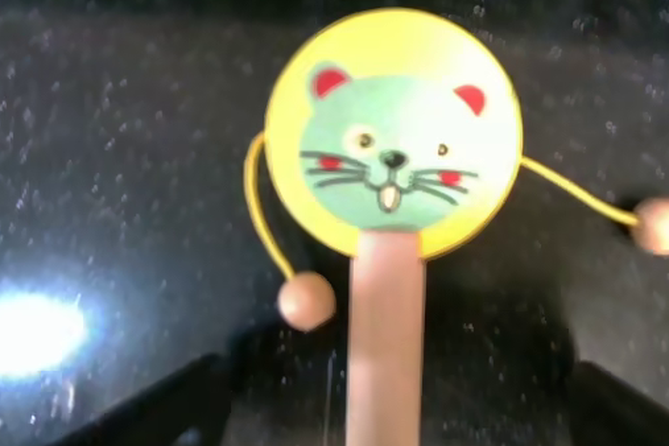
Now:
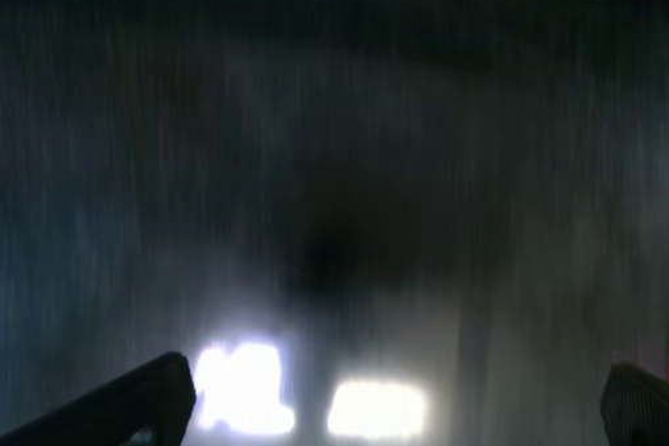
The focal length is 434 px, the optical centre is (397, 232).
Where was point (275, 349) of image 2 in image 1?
out of view
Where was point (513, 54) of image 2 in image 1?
out of view
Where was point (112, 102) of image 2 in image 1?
out of view
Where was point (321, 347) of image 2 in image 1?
out of view
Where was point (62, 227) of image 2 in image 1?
out of view
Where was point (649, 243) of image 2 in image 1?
out of view
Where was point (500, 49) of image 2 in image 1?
out of view
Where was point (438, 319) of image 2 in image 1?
out of view
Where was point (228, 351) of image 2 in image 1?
out of view
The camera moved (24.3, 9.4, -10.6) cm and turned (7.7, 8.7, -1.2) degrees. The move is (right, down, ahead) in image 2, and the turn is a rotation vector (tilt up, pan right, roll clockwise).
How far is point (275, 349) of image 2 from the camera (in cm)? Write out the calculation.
In image 1: out of view, so can't triangulate
Estimated depth ≈ 22.4 cm
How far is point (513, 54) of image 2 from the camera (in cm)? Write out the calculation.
In image 1: out of view, so can't triangulate
Estimated depth ≈ 25.0 cm
